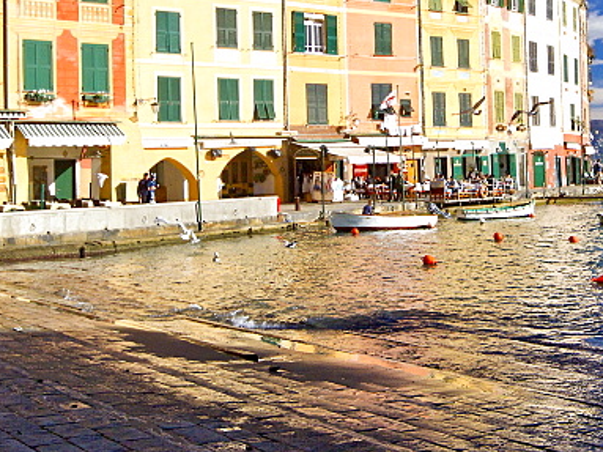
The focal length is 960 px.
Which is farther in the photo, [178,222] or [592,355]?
[178,222]

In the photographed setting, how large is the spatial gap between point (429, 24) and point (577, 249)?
20.3 metres

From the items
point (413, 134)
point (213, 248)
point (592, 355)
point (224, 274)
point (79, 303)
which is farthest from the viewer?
point (413, 134)

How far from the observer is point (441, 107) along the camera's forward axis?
51.1 metres

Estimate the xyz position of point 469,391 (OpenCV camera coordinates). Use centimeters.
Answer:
(180, 174, 1032)

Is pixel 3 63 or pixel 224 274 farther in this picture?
pixel 3 63

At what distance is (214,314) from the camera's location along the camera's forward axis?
18878 mm

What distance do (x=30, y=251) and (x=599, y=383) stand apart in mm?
22886

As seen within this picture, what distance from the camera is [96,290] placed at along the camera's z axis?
23.2 metres

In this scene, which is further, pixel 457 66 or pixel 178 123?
pixel 457 66

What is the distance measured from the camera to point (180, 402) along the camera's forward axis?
9.32 metres

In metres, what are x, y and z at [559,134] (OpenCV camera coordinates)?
(17.29, -6.05, 62.71)

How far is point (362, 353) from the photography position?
1315 centimetres

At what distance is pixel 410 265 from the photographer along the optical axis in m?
29.1

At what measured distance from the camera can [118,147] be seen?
39.3 meters

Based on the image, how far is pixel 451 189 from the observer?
5057 centimetres

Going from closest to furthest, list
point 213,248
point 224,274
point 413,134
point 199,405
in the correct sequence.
point 199,405 → point 224,274 → point 213,248 → point 413,134

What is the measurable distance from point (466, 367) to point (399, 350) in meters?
1.61

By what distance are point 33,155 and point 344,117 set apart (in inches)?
610

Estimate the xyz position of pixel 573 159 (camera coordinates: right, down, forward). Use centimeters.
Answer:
(1932, -462, 6650)

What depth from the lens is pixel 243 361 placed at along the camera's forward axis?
38.6 feet

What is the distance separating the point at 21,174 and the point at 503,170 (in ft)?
95.8

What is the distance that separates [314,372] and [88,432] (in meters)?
3.69
